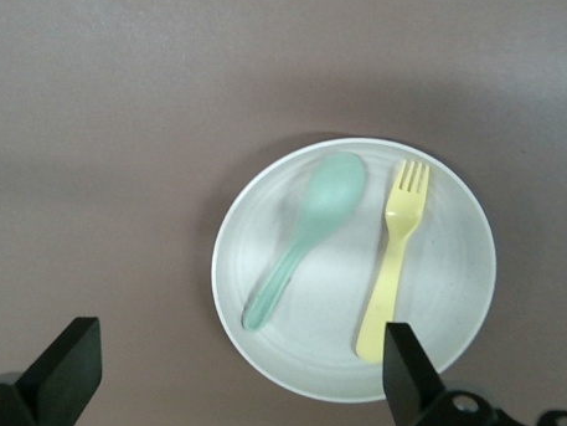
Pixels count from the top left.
Prompt: If the gripper swept sideways toward the spoon at (334, 191), which of its sides, right or left, would the gripper reach last, as seen from the camera?
Response: Right

Prompt: Would the NumPy slice img[:, img.shape[1] // 2:] include the fork at (408, 191)?
Response: Yes

Prompt: If the gripper and the spoon at (334, 191) were listed in the camera's left-to-right order, would the spoon at (334, 191) come last?
Response: Yes

Prompt: To get the fork at (408, 191) more centred, should the arm rotate the camera a bit left?
Response: No

